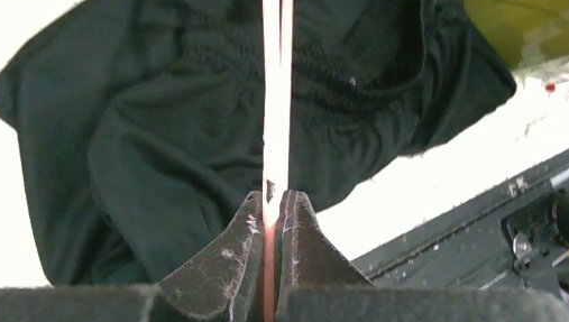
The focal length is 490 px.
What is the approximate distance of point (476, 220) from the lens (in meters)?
0.50

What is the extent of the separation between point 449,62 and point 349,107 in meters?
0.14

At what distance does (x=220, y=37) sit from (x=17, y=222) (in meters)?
0.18

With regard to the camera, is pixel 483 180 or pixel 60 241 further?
pixel 483 180

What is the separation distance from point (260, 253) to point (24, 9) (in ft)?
1.01

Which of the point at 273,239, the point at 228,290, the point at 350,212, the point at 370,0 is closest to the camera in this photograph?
the point at 228,290

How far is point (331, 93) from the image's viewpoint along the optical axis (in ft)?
1.25

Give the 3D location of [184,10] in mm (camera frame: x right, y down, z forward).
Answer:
(-72, -109, 351)

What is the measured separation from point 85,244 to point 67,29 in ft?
0.45

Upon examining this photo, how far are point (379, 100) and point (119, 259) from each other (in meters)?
0.23

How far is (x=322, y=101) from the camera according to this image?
1.259 feet

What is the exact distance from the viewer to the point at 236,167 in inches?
13.83

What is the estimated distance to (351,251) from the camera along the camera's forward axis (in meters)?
0.42

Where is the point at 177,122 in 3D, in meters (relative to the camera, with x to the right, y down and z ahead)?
(-0.069, -0.025, 0.319)

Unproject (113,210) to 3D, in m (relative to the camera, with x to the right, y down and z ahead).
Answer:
(-0.093, 0.027, 0.270)

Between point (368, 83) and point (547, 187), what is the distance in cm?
29.6

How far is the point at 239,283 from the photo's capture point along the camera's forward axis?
80 millimetres

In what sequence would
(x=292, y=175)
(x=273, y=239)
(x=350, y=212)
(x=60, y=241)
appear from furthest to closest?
1. (x=350, y=212)
2. (x=292, y=175)
3. (x=60, y=241)
4. (x=273, y=239)

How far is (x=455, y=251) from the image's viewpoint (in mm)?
479

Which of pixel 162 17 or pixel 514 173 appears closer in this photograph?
pixel 162 17

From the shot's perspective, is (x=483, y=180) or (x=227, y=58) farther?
(x=483, y=180)

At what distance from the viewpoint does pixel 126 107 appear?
0.942 ft

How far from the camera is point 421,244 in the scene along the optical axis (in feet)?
1.51
